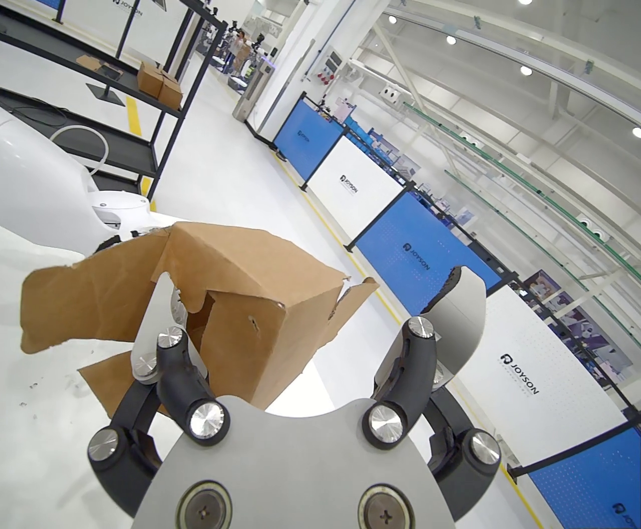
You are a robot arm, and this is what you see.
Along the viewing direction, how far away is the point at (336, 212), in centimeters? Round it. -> approx. 321 cm
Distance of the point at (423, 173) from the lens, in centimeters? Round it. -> approx. 443 cm
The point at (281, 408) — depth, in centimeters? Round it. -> approx. 41 cm
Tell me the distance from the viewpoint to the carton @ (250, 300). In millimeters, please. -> approx. 120 mm
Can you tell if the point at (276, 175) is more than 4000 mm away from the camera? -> no
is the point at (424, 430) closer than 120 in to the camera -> yes
